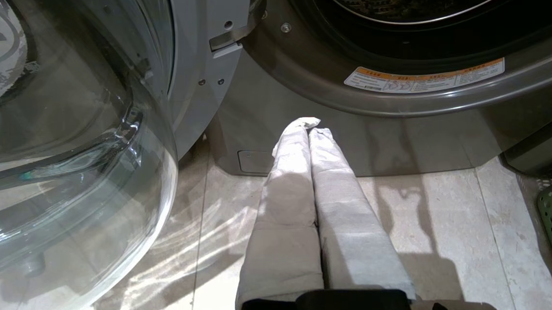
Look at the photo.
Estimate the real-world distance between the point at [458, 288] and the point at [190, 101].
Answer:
I get 68.8 centimetres.
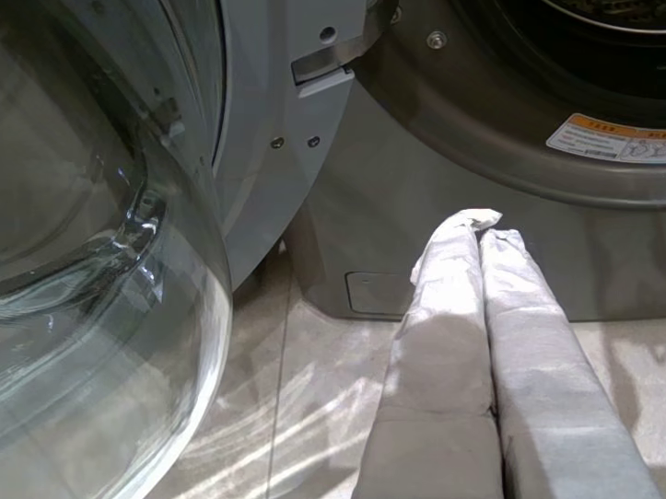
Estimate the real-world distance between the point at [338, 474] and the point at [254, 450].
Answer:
I get 10.2 centimetres.
